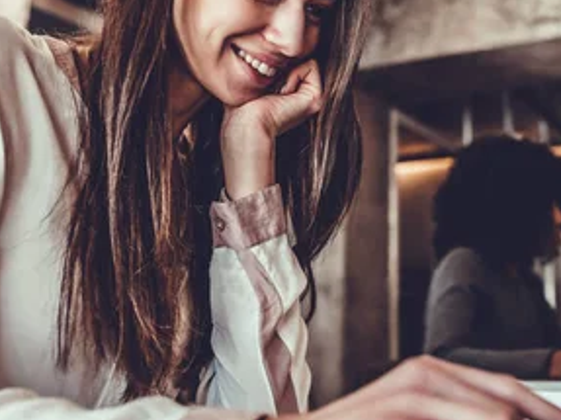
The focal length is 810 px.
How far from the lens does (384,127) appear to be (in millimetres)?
5198

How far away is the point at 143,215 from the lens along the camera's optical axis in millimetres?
989

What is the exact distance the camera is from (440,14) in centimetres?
443

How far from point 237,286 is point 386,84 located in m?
4.01

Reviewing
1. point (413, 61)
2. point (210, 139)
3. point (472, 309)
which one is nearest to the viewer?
point (210, 139)

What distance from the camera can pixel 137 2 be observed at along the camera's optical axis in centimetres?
107

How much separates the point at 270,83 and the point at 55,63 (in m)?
0.36

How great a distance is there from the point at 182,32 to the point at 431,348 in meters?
1.47

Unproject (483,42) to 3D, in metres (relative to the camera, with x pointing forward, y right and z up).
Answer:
(4.25, 1.09, 0.91)

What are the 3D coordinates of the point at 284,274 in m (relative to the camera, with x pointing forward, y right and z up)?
(1.09, 0.01, -0.08)

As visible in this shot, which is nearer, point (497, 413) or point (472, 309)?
point (497, 413)

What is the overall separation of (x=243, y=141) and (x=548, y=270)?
5.34 meters

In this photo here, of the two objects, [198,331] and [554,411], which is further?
[198,331]

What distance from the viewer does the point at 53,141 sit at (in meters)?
0.92

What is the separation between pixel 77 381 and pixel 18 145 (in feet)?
0.86

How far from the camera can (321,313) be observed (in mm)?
4728

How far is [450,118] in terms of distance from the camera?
5.84m

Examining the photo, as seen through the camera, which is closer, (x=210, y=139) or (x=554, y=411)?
(x=554, y=411)

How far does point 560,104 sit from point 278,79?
5566mm

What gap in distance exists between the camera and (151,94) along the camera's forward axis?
1.04 metres

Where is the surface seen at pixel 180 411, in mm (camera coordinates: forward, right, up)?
(578, -66, -137)

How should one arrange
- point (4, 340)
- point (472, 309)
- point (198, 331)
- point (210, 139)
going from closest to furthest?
point (4, 340), point (198, 331), point (210, 139), point (472, 309)

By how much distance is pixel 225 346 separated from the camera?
42.6 inches
